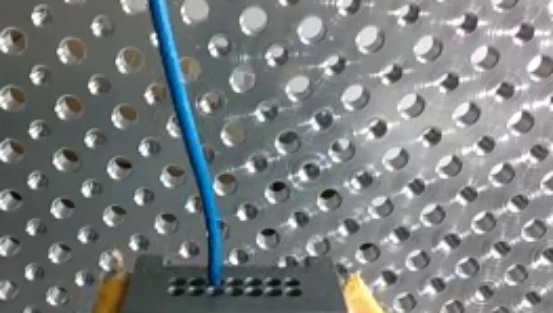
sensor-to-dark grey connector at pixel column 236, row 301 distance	117 mm
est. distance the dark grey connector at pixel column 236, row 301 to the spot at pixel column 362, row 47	133 mm
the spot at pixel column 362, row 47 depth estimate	226 mm
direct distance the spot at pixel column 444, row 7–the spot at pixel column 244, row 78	70 mm
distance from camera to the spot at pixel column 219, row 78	224 mm
